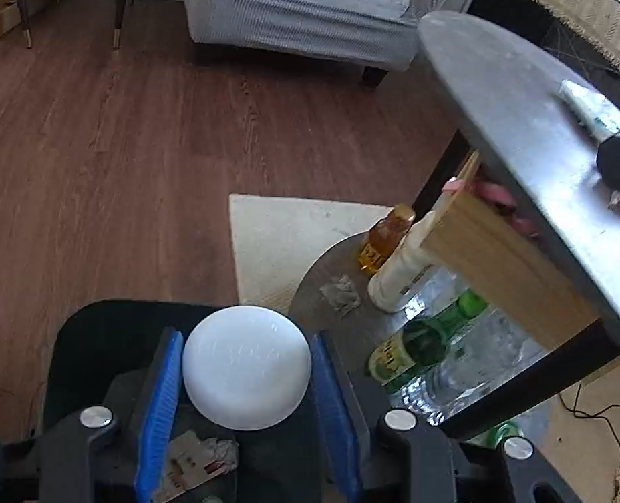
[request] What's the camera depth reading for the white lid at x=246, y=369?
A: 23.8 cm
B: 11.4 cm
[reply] B
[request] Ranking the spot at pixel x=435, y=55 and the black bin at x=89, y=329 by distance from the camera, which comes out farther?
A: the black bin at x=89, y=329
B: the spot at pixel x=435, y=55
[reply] A
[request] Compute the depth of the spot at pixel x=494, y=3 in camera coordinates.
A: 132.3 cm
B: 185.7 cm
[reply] A
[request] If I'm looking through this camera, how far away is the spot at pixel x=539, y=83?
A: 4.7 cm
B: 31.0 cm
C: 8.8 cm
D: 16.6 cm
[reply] B
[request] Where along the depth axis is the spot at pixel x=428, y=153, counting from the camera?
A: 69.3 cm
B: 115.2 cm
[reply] B
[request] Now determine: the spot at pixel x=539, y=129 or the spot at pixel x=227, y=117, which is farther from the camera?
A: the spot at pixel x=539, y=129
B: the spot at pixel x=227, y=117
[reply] B
